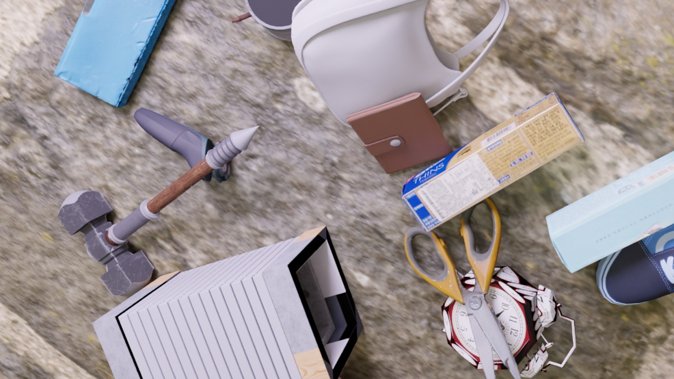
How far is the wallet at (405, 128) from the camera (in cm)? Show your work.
Edge pixels: (365, 147), (437, 121)
True size ≈ 8.6 cm
Size in the image = √((437 - 365)² + (147 - 121)²) = 77 px
Focal length ≈ 630 px
Distance = focal length · true size / size in the image = 630 · 8.6 / 77 = 70.4 cm
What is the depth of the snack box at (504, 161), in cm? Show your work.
Edge pixels: (410, 209), (569, 114)
True size ≈ 21.1 cm
Size in the image = √((569 - 410)² + (209 - 114)²) = 185 px
Distance = focal length · true size / size in the image = 630 · 21.1 / 185 = 71.9 cm
